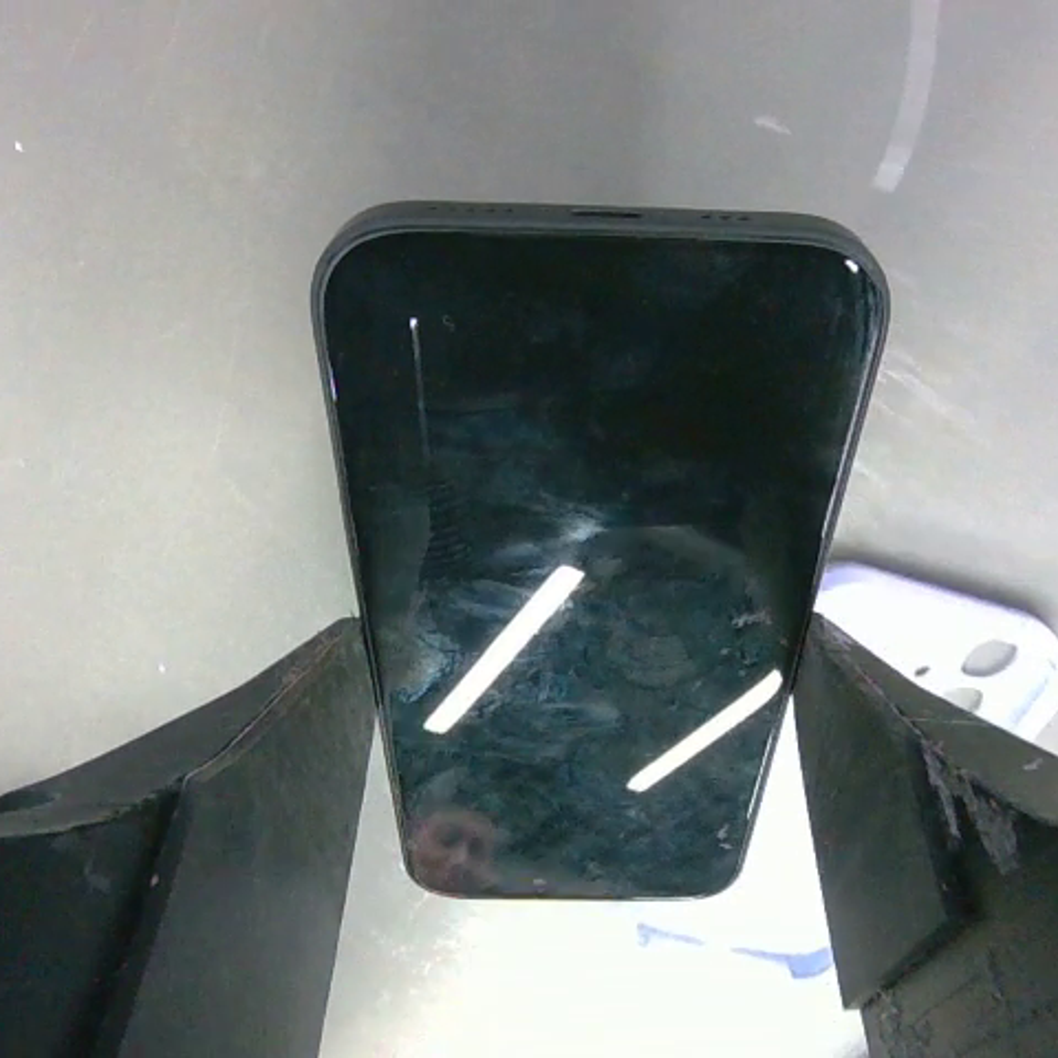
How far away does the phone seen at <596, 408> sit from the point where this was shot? About 11.3 centimeters from the camera.
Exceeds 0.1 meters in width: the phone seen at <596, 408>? No
